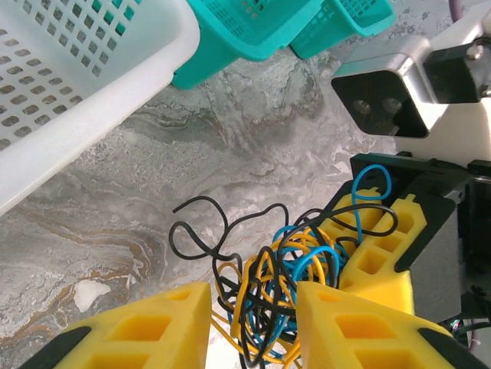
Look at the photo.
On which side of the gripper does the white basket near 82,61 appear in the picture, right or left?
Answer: Left
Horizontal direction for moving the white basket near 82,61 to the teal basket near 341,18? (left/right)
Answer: Right
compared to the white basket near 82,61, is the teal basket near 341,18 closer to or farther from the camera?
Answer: Farther
